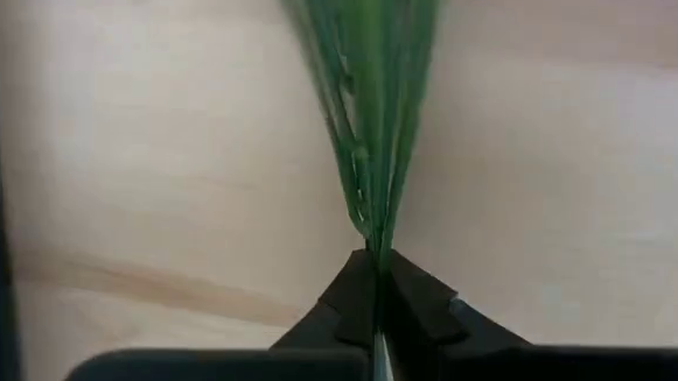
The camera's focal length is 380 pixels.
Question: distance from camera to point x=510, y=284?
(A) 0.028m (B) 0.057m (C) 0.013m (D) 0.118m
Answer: D

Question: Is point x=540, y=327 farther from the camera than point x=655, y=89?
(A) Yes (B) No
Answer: A

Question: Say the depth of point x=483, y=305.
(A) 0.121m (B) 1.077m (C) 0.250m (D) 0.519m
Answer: A

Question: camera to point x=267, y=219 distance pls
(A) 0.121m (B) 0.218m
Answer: A

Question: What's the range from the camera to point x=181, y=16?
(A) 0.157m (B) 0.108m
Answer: B

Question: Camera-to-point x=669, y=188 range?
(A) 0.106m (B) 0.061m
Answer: A

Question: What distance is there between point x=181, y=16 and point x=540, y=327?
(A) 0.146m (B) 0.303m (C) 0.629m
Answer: A

